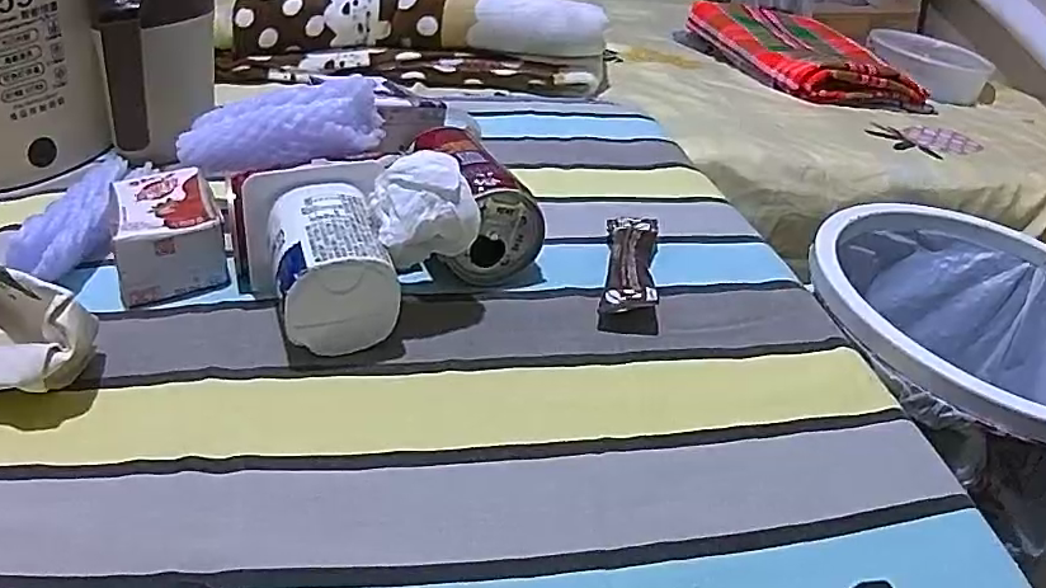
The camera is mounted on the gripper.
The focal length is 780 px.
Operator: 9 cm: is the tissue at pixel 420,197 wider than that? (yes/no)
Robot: No.
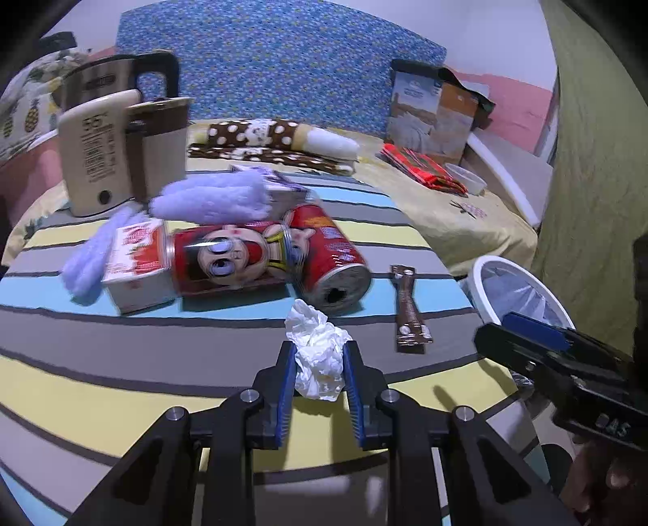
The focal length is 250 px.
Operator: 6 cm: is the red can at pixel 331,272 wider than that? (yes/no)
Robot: No.
